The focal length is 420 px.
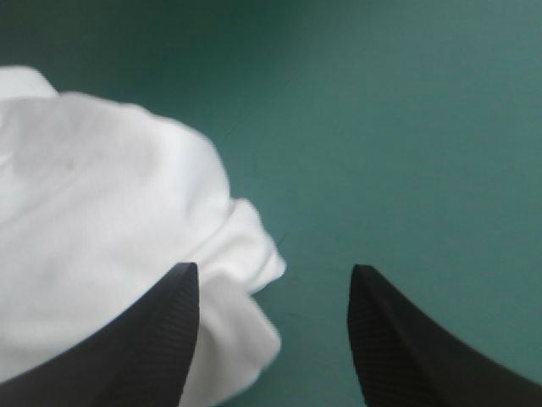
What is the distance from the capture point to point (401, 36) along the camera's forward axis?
320mm

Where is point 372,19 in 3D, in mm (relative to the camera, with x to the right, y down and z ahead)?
(77, -125, 320)

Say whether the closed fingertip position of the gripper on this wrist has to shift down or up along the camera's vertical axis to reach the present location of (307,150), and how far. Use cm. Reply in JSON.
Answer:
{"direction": "up", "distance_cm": 5.5}

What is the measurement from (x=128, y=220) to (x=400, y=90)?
0.210m

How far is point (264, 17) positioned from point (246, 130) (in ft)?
0.292

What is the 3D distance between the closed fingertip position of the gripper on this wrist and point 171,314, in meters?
0.038

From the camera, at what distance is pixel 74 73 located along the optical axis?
0.277 meters

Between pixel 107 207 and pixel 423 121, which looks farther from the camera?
pixel 423 121

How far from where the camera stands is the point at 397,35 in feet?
1.050

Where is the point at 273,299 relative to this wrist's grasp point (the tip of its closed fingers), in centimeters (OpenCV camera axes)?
(0.1, 3.9, 13.6)

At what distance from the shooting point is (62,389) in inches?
2.43

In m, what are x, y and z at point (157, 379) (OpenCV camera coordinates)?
(-0.023, 0.039, 0.085)

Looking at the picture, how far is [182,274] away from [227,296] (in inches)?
5.78

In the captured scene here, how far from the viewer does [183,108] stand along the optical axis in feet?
0.924

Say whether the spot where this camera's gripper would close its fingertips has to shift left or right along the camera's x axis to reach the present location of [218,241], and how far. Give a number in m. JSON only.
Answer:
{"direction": "left", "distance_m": 0.033}

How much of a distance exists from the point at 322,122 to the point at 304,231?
0.257ft

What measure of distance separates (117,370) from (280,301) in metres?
0.198

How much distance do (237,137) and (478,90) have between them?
187 millimetres

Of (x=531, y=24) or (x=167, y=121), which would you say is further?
(x=531, y=24)

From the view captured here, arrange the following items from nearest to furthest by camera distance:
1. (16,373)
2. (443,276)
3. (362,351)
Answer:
(362,351) < (16,373) < (443,276)

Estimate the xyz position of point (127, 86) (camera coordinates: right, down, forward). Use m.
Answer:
(-0.095, -0.065, 0.280)

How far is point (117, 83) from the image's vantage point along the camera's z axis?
27.9cm

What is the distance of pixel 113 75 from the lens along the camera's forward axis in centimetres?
28.0

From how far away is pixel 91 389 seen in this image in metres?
0.062

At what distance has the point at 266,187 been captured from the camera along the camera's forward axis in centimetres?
27.6

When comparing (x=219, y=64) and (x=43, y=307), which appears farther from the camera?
(x=219, y=64)

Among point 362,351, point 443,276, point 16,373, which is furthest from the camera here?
point 443,276
